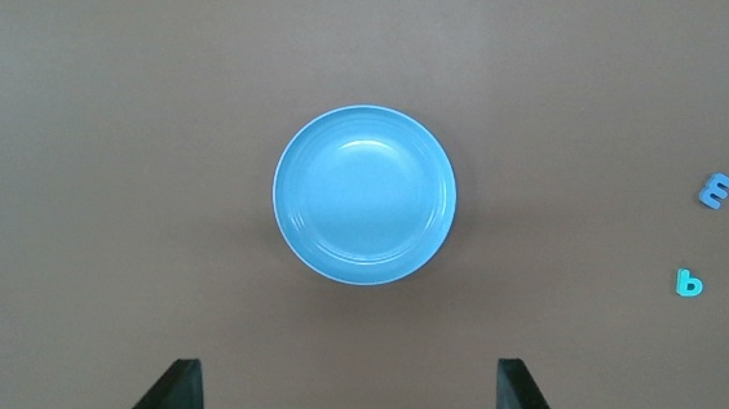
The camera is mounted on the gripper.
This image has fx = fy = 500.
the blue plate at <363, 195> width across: 197 mm
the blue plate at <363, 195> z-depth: 558 mm
